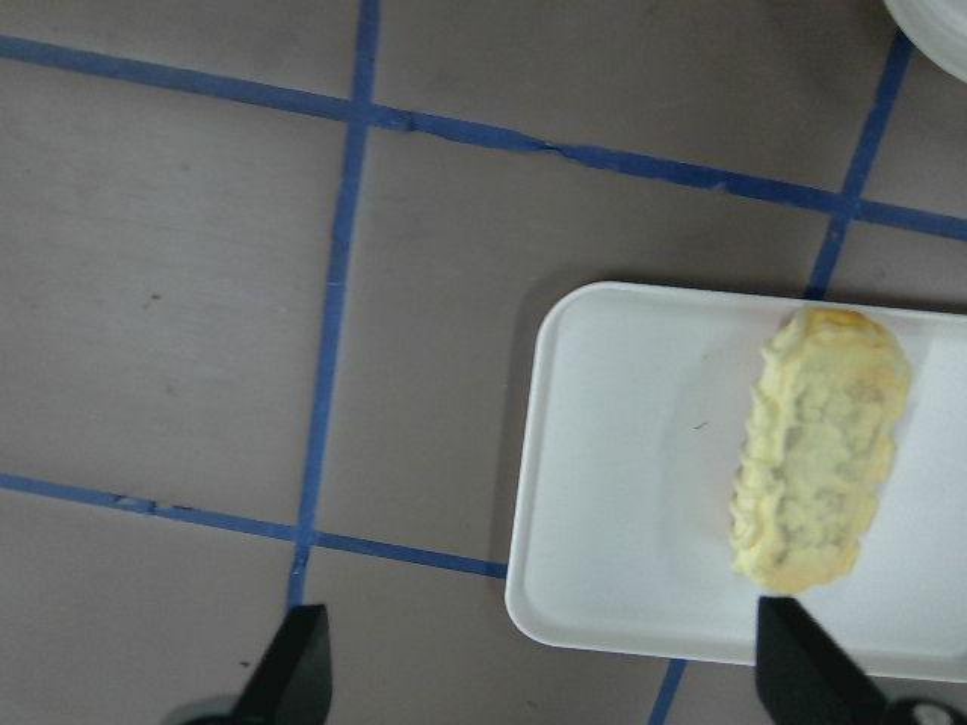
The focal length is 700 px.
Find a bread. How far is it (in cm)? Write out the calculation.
Pixel: (831, 388)
Edges: (749, 438), (889, 468)
Size in the image = √((889 - 749)² + (468 - 438)²) = 143 px
Real size ≈ 6.6 cm
Distance from the camera = focal length × real size / size in the image = 700 × 6.6 / 143 = 32.3 cm
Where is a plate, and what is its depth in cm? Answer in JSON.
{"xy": [645, 370], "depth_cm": 36.5}
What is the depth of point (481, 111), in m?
0.33
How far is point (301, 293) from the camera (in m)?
0.36
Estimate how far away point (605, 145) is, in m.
0.33
